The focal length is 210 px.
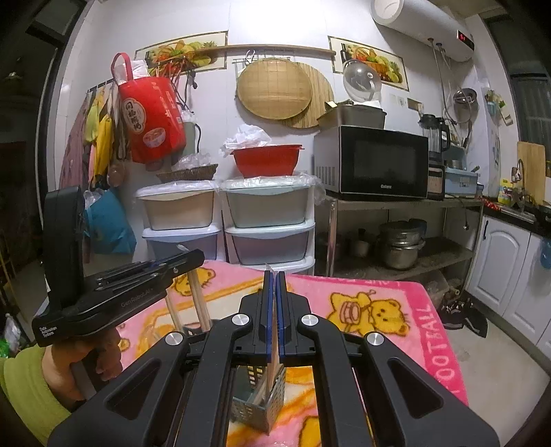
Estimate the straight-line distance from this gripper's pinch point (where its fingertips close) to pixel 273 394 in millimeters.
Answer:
161

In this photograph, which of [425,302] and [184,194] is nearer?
[425,302]

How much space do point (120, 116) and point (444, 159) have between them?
1834 millimetres

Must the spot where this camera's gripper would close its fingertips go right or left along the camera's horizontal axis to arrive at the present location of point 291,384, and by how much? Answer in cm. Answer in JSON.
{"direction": "right", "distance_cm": 3.0}

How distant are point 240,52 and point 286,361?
1278mm

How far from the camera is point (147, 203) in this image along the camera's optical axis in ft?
2.406

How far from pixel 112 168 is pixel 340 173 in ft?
3.545

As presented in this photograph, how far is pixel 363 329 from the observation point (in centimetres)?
40.5

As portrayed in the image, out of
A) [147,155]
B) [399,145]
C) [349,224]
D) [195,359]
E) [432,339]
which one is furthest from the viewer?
[349,224]

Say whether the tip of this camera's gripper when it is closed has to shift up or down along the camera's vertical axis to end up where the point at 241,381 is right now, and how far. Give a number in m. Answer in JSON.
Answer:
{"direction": "down", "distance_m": 0.183}

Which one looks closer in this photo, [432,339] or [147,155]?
[432,339]

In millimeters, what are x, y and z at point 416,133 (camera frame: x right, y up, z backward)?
(961, 620, -1079)

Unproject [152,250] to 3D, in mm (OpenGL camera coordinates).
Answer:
(-529, -106, -811)

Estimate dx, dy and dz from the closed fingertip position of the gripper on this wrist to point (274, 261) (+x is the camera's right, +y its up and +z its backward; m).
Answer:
(0.003, -0.106, -0.708)

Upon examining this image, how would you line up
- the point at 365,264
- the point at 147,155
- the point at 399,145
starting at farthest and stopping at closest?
the point at 365,264
the point at 147,155
the point at 399,145

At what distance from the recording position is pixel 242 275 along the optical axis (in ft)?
2.220

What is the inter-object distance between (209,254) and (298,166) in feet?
2.040

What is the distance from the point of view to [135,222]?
1019mm

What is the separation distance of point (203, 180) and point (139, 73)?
58.5 centimetres

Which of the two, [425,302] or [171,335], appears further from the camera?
[425,302]

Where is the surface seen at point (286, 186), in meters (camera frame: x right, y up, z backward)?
(0.045, 0.131, -0.703)

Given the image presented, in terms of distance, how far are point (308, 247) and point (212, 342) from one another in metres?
0.806

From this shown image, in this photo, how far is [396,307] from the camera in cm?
45.6

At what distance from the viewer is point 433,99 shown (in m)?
1.016

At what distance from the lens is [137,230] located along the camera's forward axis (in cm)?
103.5

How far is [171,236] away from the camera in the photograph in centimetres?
74.3

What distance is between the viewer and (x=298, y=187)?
2.324 ft
